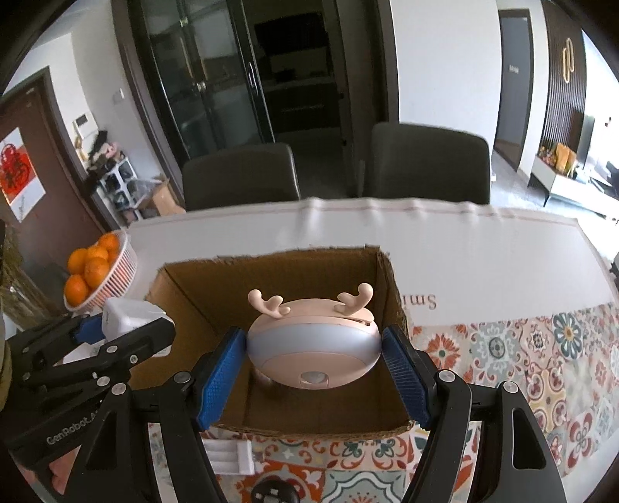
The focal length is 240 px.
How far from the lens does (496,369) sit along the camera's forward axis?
0.745 feet

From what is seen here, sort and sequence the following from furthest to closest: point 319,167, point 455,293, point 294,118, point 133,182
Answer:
1. point 294,118
2. point 319,167
3. point 133,182
4. point 455,293

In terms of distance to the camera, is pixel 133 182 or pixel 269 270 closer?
pixel 269 270

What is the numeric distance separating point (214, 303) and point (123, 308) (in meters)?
0.16

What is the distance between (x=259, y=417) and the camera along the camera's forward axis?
24.2 centimetres

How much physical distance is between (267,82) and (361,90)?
2.12m

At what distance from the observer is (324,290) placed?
0.780ft

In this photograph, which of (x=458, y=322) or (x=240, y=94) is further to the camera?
(x=240, y=94)

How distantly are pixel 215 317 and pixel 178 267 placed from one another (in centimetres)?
9.9

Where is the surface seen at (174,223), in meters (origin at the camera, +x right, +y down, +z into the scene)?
(-0.380, -0.118, 0.569)

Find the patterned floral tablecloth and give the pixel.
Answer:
(542, 360)

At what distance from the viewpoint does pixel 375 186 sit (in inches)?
25.11

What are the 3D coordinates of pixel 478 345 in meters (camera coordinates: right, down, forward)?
(0.226, 0.108, 0.256)

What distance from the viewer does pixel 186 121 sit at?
3.932ft

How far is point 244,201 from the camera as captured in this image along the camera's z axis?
0.58 metres

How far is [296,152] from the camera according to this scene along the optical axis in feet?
7.79

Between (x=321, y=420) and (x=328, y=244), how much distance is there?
288 millimetres

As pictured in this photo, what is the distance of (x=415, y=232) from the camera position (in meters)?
0.41
